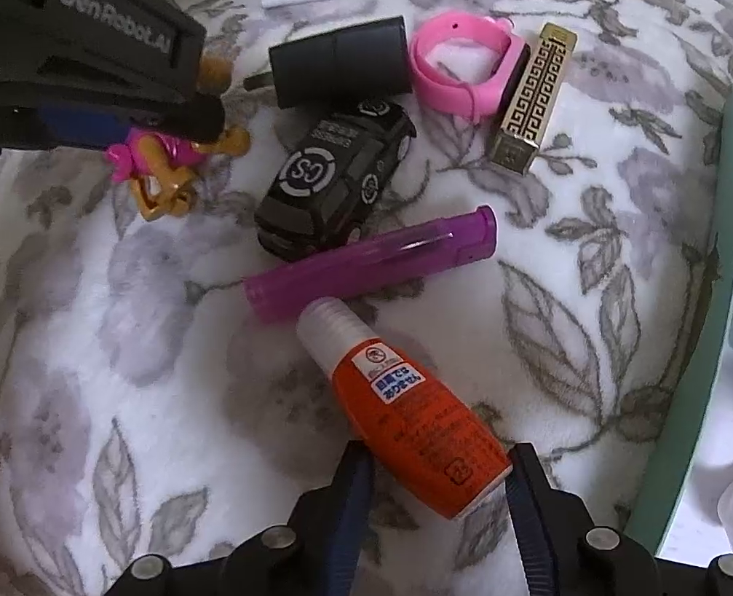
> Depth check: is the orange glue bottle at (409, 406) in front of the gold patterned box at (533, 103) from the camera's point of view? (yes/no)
Yes.
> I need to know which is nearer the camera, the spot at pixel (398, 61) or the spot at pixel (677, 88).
The spot at pixel (398, 61).
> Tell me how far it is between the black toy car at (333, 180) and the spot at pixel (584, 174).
0.098 m.
